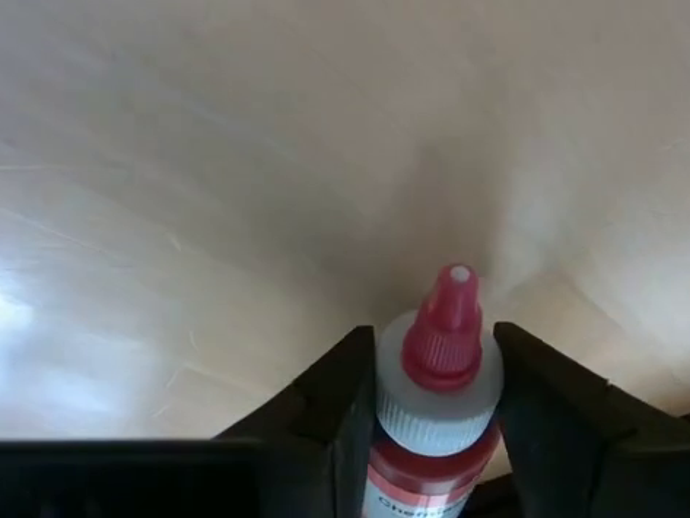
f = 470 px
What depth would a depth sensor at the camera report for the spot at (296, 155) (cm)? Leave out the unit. 9
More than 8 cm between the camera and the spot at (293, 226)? Yes
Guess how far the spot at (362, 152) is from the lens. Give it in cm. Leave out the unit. 9
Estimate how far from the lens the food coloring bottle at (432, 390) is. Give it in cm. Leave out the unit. 9
